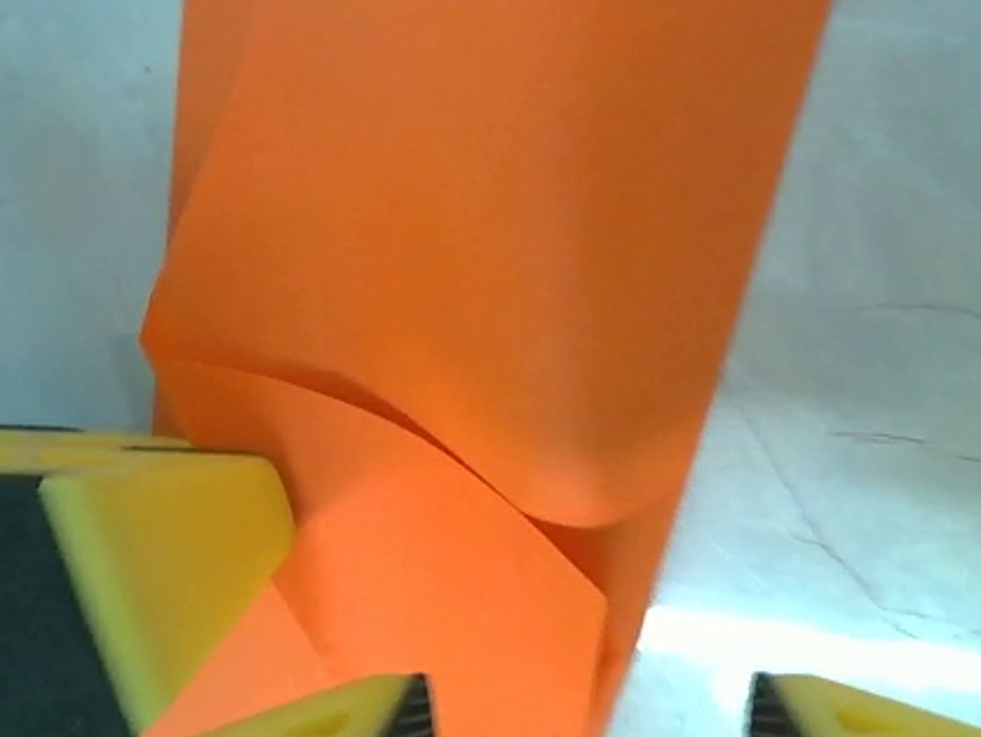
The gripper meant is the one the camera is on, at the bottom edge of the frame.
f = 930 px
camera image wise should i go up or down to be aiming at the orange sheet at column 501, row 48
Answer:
It's up.
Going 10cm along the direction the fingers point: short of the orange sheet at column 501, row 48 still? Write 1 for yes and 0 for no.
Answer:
0
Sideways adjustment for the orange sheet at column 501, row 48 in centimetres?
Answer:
1.2cm left, approximately.
